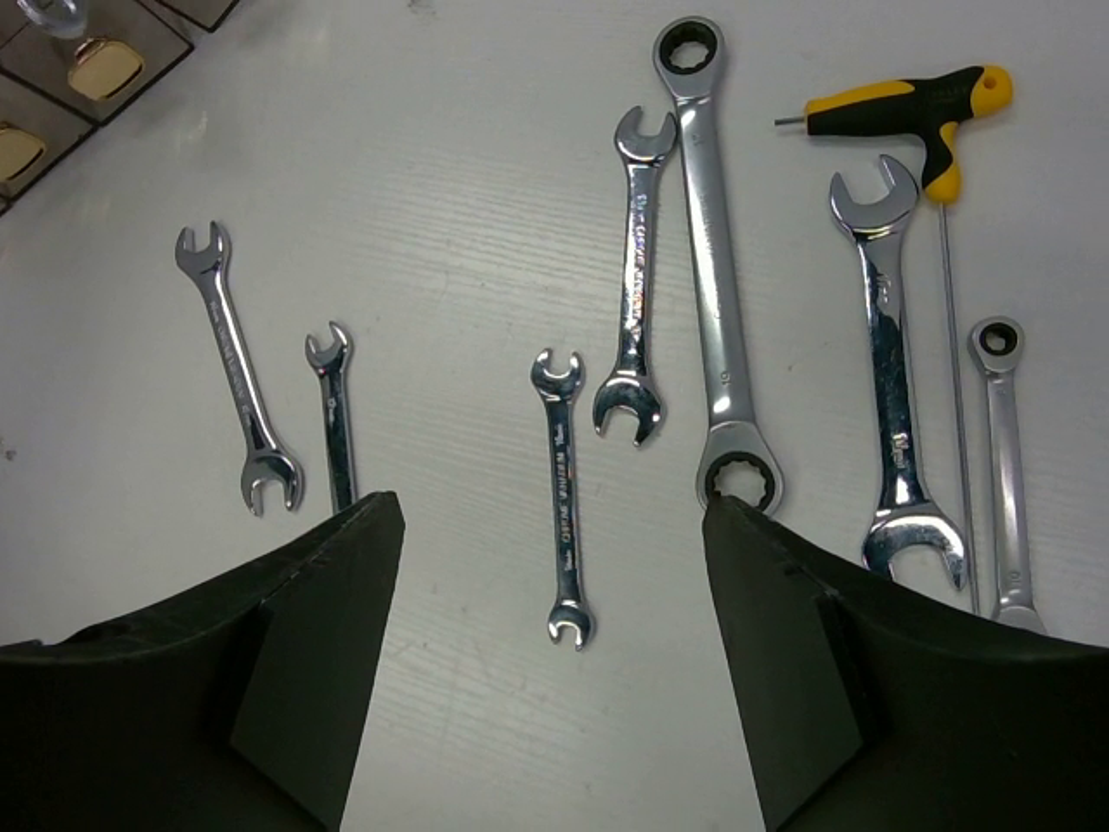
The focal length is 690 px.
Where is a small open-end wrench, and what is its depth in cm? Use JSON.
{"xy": [567, 539], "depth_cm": 30.7}
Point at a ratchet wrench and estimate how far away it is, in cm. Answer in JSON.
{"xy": [711, 260], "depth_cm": 30.0}
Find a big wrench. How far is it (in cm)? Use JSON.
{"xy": [893, 383], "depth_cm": 27.5}
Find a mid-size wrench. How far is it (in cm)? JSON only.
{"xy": [633, 260], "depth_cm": 31.1}
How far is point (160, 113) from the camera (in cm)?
40.0
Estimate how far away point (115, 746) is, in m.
0.057
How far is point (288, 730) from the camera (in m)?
0.090
